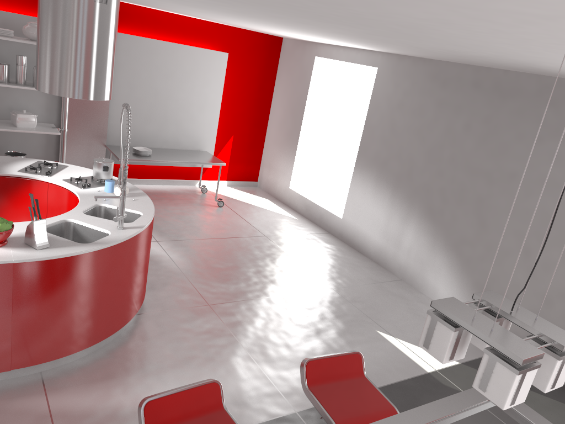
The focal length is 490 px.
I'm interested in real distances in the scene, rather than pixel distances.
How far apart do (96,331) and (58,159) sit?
3895 millimetres

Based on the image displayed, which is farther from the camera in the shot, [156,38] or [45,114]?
[156,38]

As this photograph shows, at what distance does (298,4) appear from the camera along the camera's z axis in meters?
2.67

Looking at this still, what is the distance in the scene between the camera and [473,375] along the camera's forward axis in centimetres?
430

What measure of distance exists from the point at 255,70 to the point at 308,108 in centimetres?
118

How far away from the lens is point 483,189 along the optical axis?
510cm

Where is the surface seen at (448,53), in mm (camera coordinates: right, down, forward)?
(1409, -1348, 4159)

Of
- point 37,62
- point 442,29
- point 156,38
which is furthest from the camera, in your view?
point 156,38

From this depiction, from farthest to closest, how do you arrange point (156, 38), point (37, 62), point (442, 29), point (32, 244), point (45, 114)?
point (156, 38) > point (45, 114) > point (37, 62) > point (32, 244) > point (442, 29)

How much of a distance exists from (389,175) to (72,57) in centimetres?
385

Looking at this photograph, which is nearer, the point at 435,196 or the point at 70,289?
the point at 70,289

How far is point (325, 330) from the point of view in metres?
4.56

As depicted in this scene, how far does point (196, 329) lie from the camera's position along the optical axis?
4179mm

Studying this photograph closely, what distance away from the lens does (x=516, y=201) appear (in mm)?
4794

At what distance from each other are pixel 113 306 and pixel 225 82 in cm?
509

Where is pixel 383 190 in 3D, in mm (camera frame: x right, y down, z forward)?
(1294, -273, 6288)

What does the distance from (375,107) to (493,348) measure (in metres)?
5.40

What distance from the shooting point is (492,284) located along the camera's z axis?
5023mm

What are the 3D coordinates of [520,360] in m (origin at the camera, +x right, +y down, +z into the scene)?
(0.59, 0.37, 1.22)

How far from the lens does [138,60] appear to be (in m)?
6.76

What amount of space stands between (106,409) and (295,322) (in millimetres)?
1943

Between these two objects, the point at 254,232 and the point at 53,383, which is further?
the point at 254,232

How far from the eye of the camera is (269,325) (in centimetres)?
446
